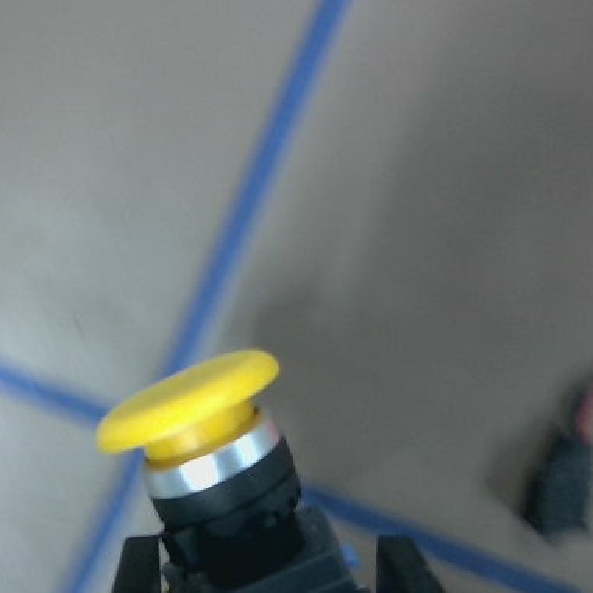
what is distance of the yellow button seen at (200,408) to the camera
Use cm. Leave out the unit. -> 13.3
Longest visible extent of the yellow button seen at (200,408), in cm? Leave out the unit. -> 3.7
